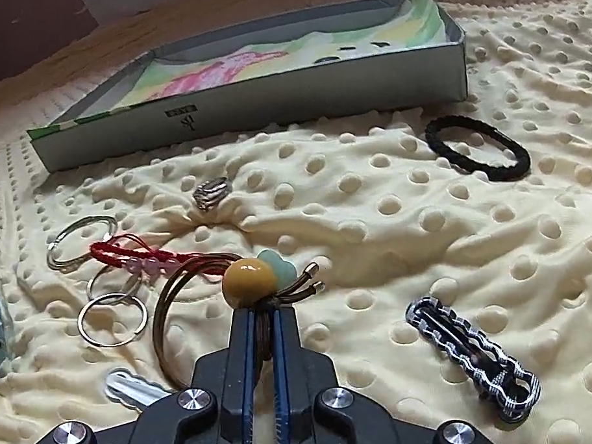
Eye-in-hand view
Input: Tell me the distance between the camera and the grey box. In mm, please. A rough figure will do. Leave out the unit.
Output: 196
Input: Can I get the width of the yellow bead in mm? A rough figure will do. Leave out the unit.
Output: 17
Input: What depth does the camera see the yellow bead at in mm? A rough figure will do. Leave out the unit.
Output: 119
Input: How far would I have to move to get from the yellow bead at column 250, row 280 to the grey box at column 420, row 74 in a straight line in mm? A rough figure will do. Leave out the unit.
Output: 154
